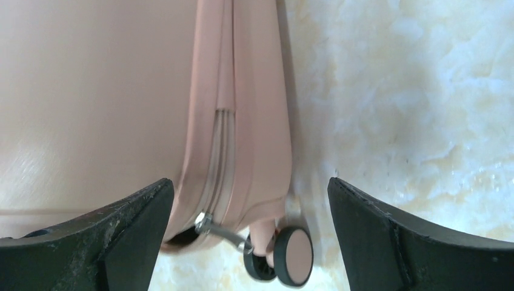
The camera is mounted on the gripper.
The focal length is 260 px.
Work out how far left or right the wheel at (293, 251) is from the claw. Report lengths in mm.
The horizontal offset in the image from the tool tip to the wheel at (293, 251) is 37 mm right.

